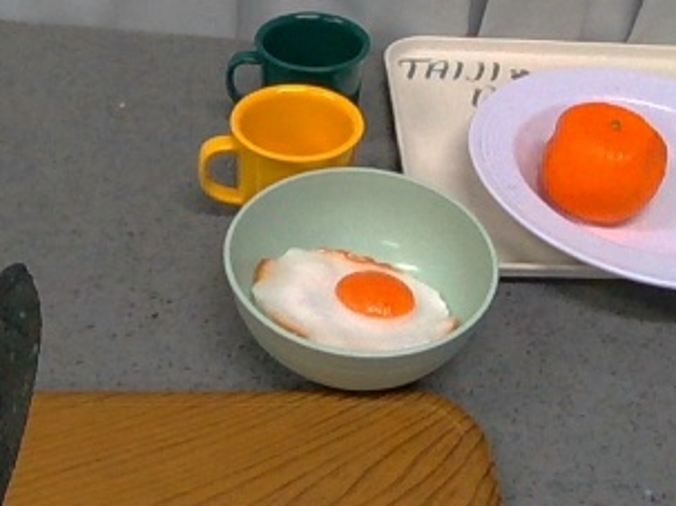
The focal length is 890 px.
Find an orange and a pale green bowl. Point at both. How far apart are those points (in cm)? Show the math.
Orange: at (603, 161), depth ≈ 52.2 cm
Pale green bowl: at (384, 217), depth ≈ 49.5 cm
Gap in the image plane ≈ 13.4 cm
Depth gap = 52.2 - 49.5 = 2.7 cm
Straight-line distance = √(gap in the image plane² + depth gap²) = √(13.4² + 2.7²) = 13.7 cm
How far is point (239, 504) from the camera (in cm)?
36.7
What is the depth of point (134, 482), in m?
0.373
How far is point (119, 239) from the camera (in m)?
0.523
